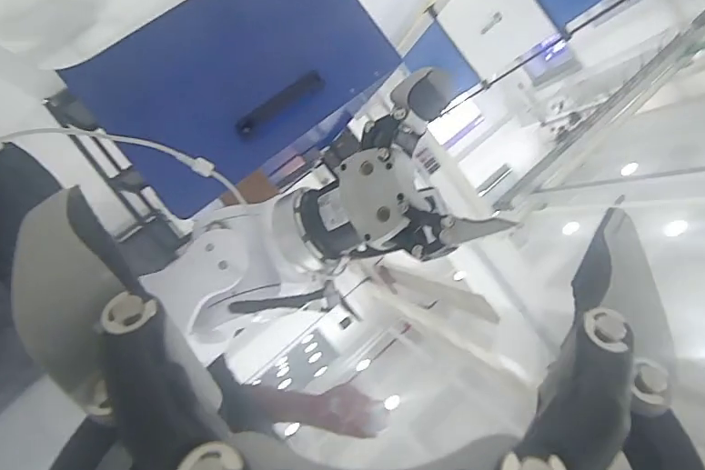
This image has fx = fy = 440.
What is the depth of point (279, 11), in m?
0.602
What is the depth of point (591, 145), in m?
6.122
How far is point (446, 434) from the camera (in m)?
6.007
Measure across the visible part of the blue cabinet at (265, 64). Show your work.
Physical size ≈ 36.7 cm
Opposite edges: (141, 136), (364, 8)
Size in pixels = √((364 - 141)² + (136 - 8)²) = 257 px
